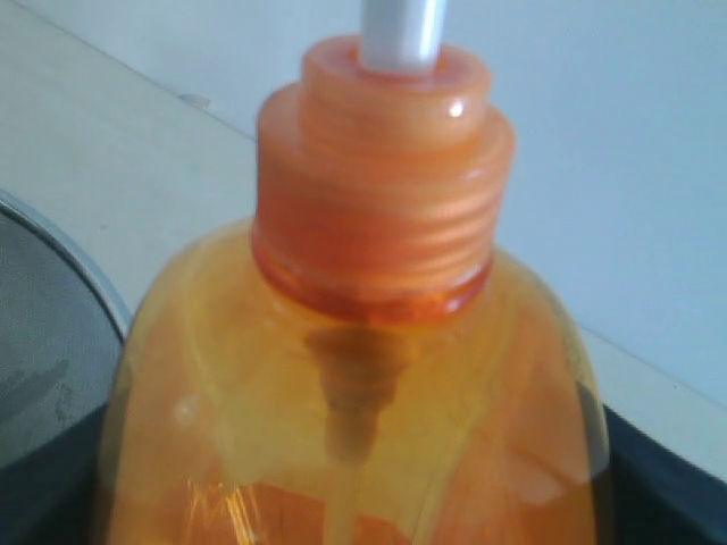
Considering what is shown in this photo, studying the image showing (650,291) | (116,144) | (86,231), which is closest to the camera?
(86,231)

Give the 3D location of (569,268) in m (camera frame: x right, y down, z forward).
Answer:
(0.158, 0.016, 0.428)

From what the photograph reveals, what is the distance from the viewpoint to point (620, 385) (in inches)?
17.69

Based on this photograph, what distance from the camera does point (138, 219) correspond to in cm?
31.9

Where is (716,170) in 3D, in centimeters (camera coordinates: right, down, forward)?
(21.9, -4.8, 35.0)

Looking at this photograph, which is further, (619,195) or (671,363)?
(671,363)

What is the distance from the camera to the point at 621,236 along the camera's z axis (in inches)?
15.67

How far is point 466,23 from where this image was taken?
32.0cm

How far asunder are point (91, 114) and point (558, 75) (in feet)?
0.933

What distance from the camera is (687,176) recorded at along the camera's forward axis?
0.357 meters

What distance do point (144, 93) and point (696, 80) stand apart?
343 mm

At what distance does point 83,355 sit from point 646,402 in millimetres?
422

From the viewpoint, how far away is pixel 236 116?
39.5cm

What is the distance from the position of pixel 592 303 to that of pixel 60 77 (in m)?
0.414

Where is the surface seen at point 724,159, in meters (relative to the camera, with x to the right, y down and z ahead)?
(0.220, -0.054, 0.344)

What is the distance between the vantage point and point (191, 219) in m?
0.337

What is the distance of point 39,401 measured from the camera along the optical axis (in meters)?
0.200

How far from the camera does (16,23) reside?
0.367 meters

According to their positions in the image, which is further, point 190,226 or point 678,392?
point 678,392

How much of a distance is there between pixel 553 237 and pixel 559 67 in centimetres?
13.1

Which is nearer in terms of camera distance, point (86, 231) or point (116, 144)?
point (86, 231)

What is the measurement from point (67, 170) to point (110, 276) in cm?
7.4

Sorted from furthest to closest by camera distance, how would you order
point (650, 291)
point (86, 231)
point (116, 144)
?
point (650, 291), point (116, 144), point (86, 231)
